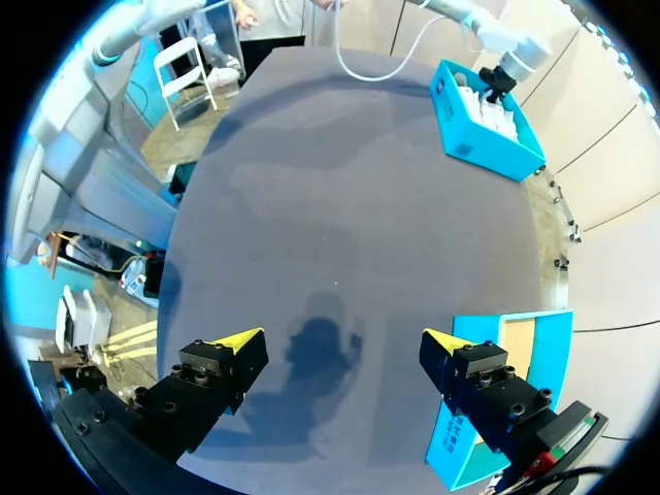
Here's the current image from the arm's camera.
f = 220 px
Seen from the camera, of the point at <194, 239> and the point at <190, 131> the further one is the point at <190, 131>.
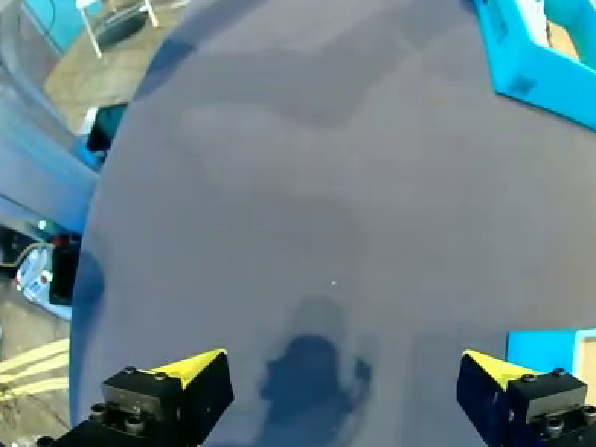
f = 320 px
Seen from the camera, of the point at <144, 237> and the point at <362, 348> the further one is the point at <144, 237>.
